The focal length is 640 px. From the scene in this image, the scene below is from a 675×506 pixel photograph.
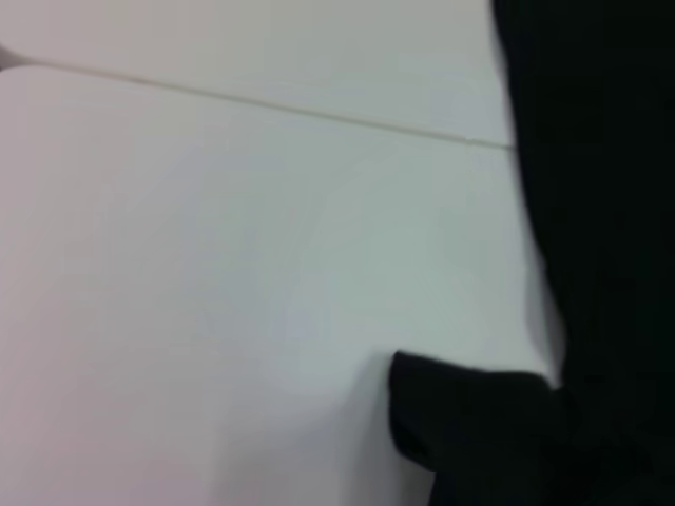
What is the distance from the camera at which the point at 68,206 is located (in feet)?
0.901

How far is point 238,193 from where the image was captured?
0.300m

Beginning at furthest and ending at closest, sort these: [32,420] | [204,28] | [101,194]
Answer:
[204,28], [101,194], [32,420]

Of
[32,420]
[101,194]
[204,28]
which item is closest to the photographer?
[32,420]

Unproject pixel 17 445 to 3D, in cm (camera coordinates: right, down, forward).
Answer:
(-10.3, 6.3, 21.5)

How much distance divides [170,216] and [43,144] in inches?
2.63

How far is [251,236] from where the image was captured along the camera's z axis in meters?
0.288

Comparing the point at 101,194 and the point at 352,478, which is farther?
the point at 101,194

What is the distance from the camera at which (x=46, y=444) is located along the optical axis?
8.53 inches

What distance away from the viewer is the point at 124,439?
0.734 ft

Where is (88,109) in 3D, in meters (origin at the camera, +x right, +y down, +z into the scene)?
(-0.116, -0.071, 0.309)

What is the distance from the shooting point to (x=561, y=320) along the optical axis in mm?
302

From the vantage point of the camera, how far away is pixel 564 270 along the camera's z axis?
318 millimetres

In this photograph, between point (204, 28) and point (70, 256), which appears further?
point (204, 28)

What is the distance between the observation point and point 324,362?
26.1 cm

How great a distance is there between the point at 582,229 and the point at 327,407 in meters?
0.172

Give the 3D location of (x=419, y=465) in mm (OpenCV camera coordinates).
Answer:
(33, 79, 243)

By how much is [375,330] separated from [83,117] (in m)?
0.170

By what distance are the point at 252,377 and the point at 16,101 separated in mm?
175

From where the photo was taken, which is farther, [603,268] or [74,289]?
[603,268]

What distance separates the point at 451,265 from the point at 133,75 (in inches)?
7.17

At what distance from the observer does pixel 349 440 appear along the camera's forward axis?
0.800 ft

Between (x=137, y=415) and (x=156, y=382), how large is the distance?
14 mm
